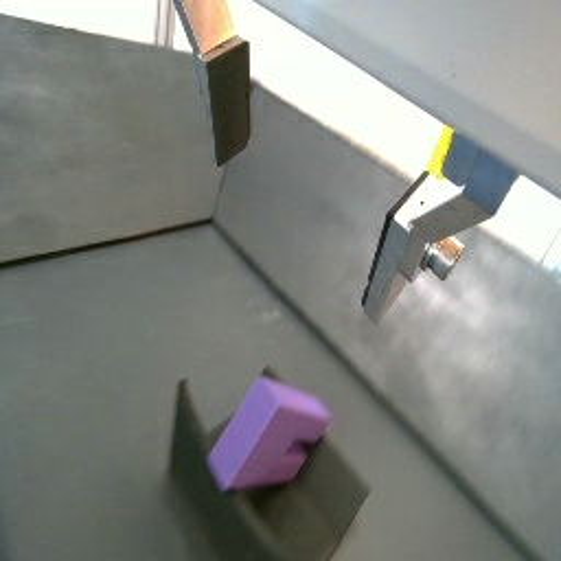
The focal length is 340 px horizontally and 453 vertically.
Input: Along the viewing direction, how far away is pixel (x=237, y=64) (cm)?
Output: 14.6
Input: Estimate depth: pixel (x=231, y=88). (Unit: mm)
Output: 148
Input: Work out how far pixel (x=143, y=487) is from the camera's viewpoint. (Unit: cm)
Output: 25.8
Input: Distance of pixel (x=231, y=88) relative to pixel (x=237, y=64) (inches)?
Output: 0.3
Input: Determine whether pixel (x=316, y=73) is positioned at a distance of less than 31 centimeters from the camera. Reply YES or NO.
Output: NO.
